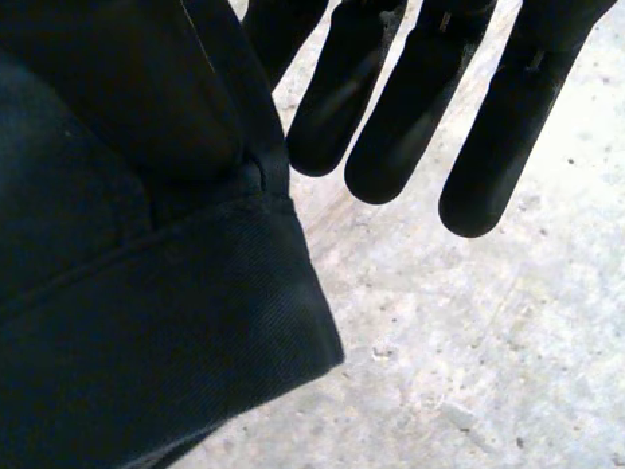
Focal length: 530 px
Q1. At what distance from the camera does the point at (x=469, y=450) appear? Tell me briefly.
A1. Roughly 0.635m.

Q2. What's the depth to the point at (x=557, y=407)? Tell me briefly.
A2. Somewhere near 0.642m.

Q3. how far away is the point at (x=540, y=183) from the camera in this shot
Tell me briefly.
A3. Approximately 0.753m.

